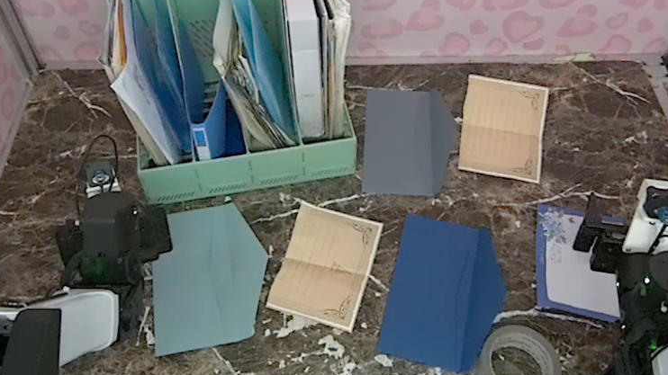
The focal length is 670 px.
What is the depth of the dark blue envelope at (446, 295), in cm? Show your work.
Real size ~ 15.5 cm
Edges: (390, 284), (501, 306)
Size in pixels = sqrt((501 - 390)**2 + (306 - 284)**2) = 113 px
Distance from the camera = focal length * real size / size in pixels = 670 * 15.5 / 113 = 91.9 cm
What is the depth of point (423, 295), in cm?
94.2
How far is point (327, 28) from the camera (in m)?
0.941
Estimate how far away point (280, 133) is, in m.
1.013
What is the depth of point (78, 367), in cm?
88.5
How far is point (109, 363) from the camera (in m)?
0.890
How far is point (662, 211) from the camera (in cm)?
75.9
